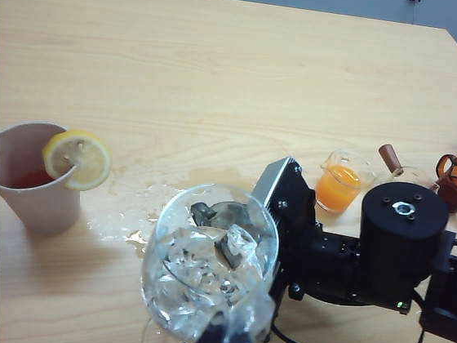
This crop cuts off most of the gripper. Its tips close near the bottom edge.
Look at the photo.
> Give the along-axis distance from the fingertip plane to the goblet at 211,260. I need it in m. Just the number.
0.09
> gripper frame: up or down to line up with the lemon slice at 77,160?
down
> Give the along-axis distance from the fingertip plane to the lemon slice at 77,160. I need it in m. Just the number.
0.22
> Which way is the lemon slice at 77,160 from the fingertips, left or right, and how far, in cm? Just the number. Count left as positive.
+15
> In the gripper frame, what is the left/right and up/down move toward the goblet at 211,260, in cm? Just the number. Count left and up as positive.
+2, -5
